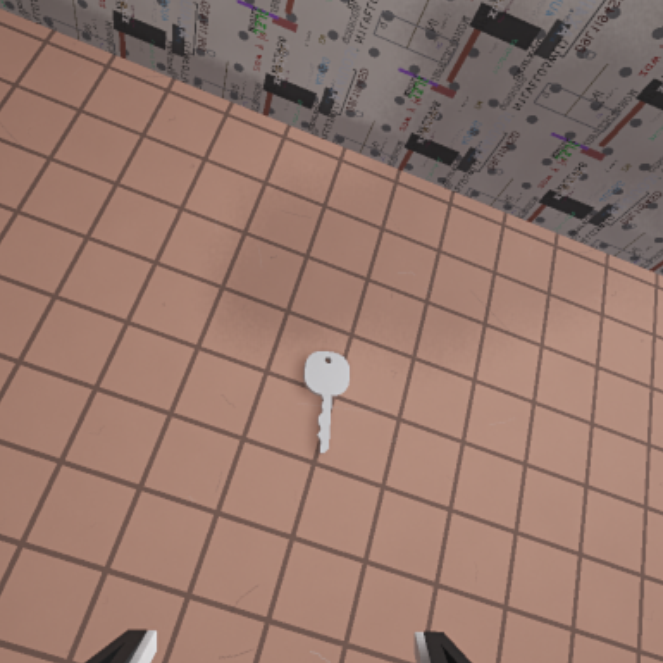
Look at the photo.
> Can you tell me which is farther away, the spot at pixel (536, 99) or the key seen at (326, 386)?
spot at pixel (536, 99)
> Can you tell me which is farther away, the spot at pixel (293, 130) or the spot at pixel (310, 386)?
spot at pixel (293, 130)
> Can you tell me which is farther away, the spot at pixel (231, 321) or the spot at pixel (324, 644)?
spot at pixel (231, 321)
